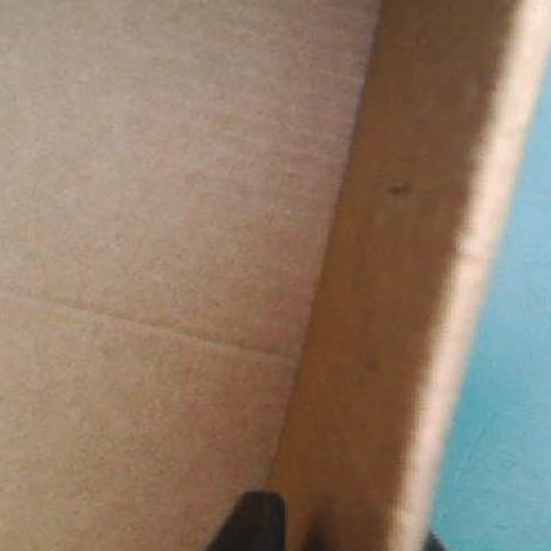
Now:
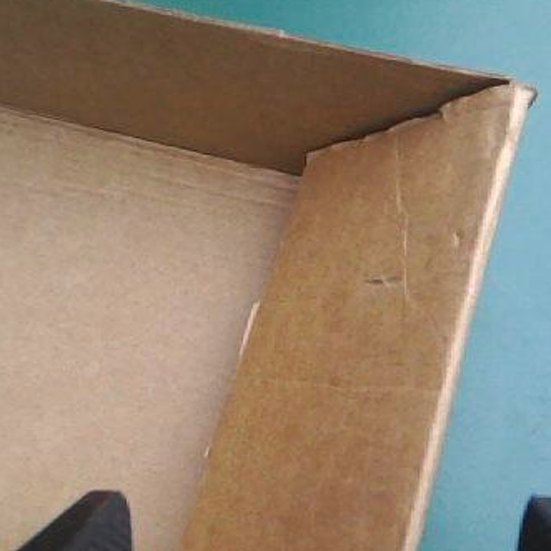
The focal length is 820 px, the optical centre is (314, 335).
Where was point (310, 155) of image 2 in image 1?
out of view
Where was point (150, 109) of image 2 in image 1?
out of view
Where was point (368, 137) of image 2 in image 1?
out of view
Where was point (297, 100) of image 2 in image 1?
out of view
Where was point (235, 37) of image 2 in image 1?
out of view
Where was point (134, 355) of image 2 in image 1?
out of view
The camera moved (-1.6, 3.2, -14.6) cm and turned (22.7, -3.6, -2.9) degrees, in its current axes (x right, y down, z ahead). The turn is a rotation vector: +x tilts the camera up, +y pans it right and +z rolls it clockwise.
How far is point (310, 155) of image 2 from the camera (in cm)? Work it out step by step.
Match in image 1: out of view, so can't triangulate
Estimated depth ≈ 30.9 cm
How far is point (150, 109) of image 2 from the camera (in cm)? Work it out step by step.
Match in image 1: out of view, so can't triangulate
Estimated depth ≈ 31.0 cm
